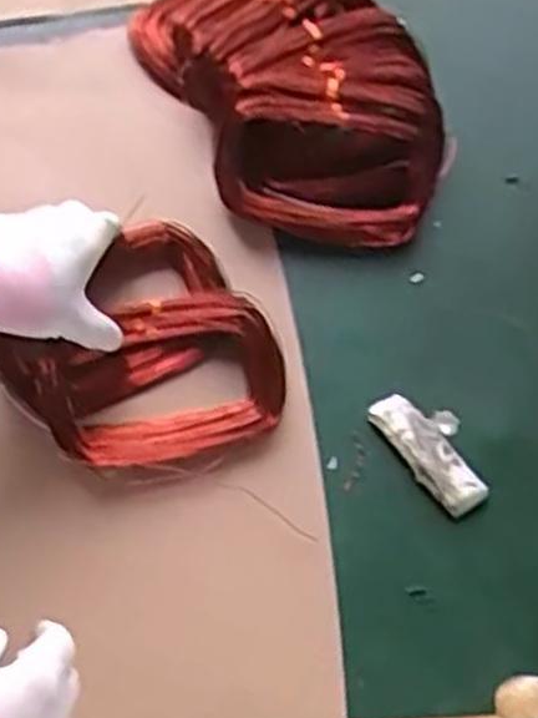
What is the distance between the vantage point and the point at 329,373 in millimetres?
744

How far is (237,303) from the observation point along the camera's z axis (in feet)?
2.449

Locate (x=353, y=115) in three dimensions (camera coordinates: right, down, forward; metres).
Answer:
(0.068, -0.195, 0.795)

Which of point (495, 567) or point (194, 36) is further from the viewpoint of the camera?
point (194, 36)

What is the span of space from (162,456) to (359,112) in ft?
1.049

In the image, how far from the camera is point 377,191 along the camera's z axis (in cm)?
80.0

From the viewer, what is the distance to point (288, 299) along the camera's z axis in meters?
0.764

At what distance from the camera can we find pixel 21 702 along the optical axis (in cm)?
49.5

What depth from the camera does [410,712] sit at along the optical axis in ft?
2.101

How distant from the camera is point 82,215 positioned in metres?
0.714

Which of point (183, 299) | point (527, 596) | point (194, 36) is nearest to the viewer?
point (527, 596)

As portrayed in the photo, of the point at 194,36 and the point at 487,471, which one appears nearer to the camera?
the point at 487,471

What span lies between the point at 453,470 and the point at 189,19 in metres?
0.452

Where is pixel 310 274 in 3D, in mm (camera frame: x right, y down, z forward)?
(34, -67, 784)

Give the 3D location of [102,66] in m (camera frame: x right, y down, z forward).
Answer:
(-0.145, -0.254, 0.872)

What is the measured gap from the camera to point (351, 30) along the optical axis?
86.0cm

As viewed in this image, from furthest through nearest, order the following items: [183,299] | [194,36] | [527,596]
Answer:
1. [194,36]
2. [183,299]
3. [527,596]

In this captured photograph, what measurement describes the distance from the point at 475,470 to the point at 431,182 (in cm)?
23.1

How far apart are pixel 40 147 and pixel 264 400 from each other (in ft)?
0.958

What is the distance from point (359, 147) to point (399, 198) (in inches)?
2.24

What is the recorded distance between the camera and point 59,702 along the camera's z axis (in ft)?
1.668

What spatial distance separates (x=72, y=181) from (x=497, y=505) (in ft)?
1.398
